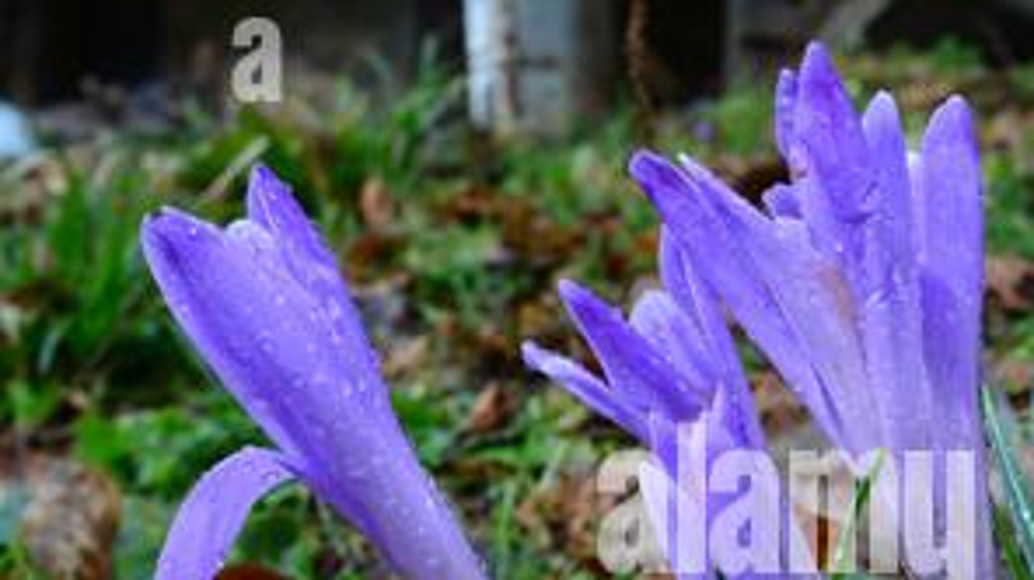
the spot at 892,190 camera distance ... 39.6cm.
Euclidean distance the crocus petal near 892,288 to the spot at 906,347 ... 0.9cm.
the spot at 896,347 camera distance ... 39.9cm.
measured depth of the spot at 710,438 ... 39.3cm.
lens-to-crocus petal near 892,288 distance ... 39.5cm.
